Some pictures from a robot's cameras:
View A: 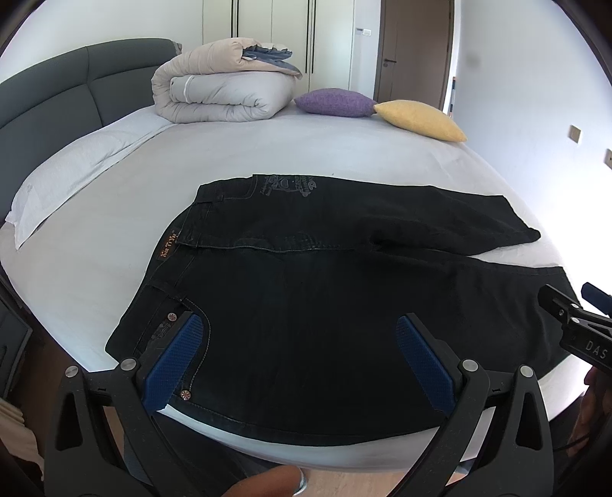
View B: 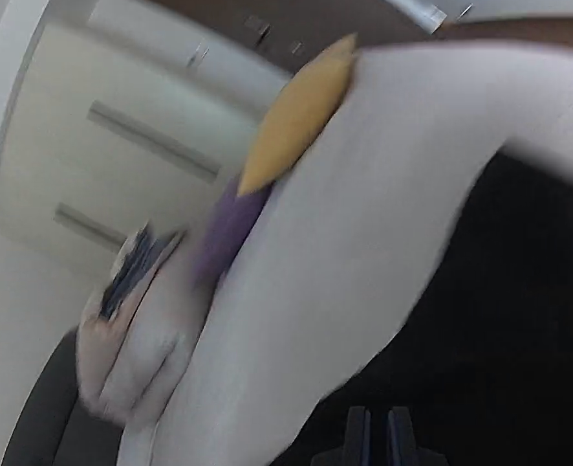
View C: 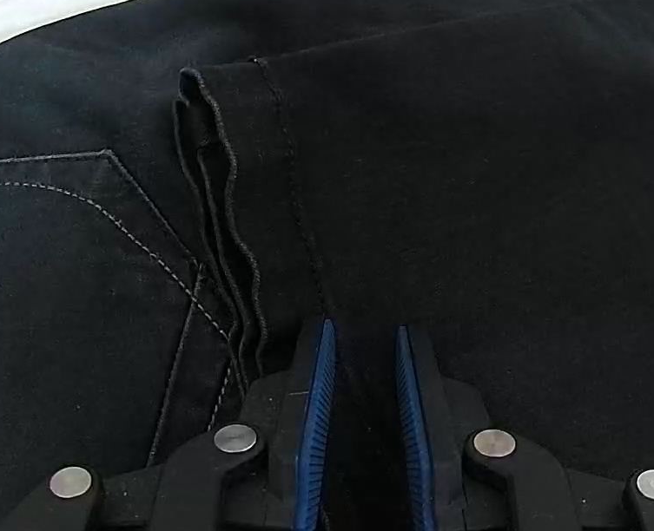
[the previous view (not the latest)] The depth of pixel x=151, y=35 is 207.7 cm.
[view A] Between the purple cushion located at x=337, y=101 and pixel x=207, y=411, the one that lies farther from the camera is the purple cushion located at x=337, y=101.
